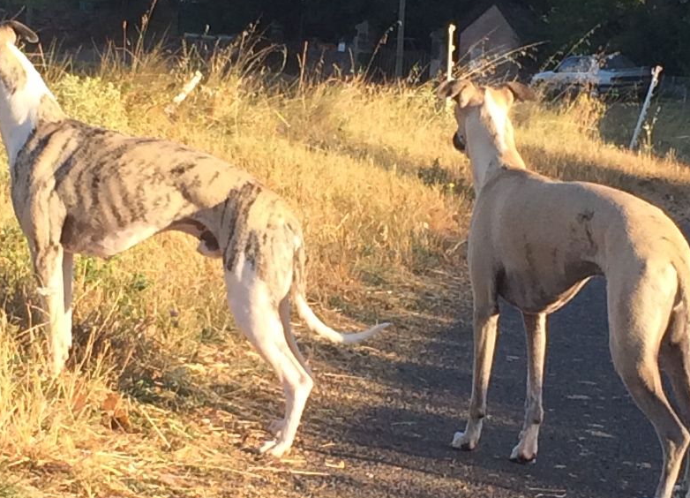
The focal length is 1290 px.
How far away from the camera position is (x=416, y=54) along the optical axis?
47.1 m

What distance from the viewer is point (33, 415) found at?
5092mm

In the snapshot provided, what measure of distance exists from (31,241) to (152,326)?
3.85 ft

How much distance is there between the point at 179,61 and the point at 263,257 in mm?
9375

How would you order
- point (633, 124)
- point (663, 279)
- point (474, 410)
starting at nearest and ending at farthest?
point (663, 279) → point (474, 410) → point (633, 124)

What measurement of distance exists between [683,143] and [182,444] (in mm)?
17805

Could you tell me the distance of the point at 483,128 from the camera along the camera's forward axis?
639cm

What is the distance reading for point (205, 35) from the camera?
697 inches

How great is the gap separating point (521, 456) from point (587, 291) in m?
4.49

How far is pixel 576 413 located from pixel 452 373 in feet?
3.06

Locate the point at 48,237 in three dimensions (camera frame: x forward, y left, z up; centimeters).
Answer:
(574, 133, 5)

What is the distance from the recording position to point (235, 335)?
732 cm

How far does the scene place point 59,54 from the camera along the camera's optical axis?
15994 mm

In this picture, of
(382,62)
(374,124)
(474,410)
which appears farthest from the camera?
(382,62)

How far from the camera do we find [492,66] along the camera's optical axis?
17200 millimetres

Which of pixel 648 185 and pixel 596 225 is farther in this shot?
pixel 648 185

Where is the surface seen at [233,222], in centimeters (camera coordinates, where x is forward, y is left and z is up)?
(557, 48, 11)

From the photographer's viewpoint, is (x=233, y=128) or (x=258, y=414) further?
(x=233, y=128)

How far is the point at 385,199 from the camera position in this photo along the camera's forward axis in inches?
455

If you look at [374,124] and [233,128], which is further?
[374,124]

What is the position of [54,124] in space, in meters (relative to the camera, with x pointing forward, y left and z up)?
(6.01, 1.36, 0.58)

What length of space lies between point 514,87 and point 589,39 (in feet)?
133

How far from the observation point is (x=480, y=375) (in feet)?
18.9
